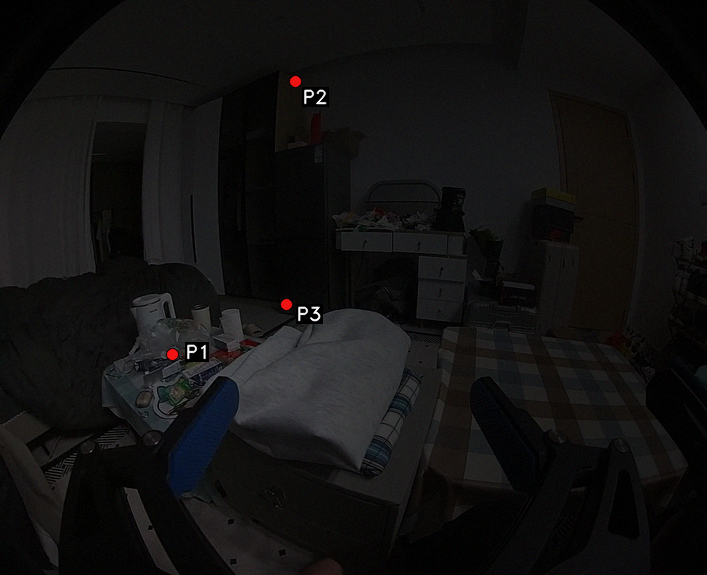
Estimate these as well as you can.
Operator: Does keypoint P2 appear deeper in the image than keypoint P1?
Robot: Yes
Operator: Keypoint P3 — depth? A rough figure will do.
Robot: 2.0 m
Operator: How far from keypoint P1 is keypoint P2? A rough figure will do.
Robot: 2.3 m
